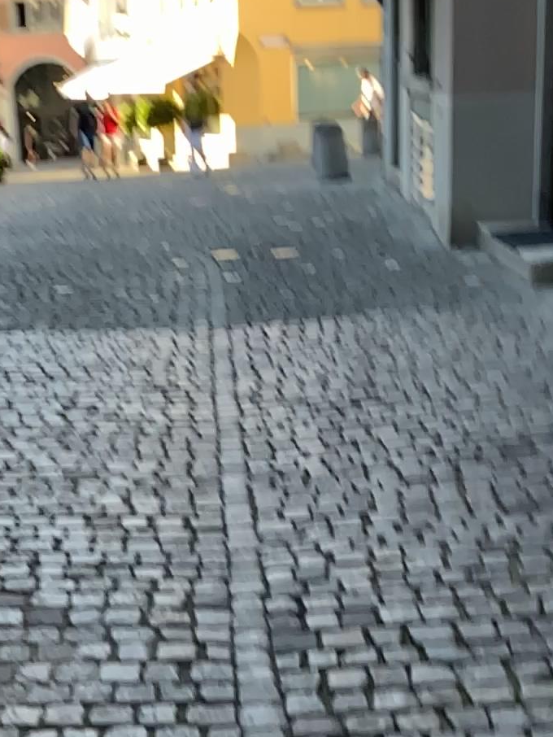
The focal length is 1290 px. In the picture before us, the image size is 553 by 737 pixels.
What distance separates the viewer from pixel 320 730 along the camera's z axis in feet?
8.23

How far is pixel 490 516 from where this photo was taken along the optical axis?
3.55 metres

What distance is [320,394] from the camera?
16.0ft

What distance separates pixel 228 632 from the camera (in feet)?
9.69

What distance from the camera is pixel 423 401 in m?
4.70

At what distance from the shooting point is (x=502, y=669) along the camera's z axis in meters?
2.70

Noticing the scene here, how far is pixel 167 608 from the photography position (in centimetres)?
309
